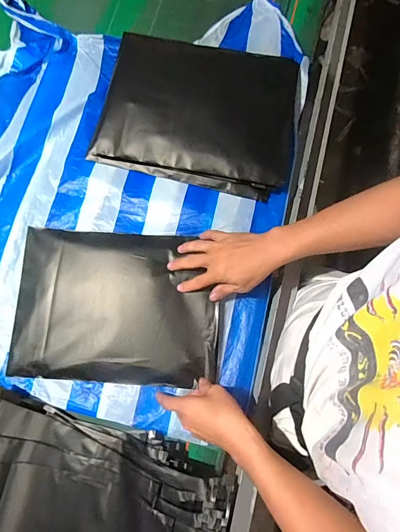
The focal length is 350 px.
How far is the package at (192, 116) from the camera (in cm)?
63.8
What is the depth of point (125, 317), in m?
0.569
